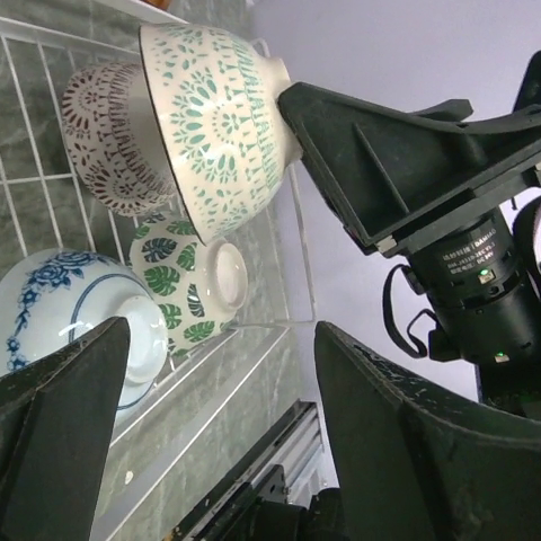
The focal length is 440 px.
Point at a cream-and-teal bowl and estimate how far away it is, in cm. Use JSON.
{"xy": [231, 145], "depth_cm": 18.9}
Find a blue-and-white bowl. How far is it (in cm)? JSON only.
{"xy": [56, 295], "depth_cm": 22.3}
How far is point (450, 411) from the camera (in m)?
0.08
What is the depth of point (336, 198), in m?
0.21
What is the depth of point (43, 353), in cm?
21.4
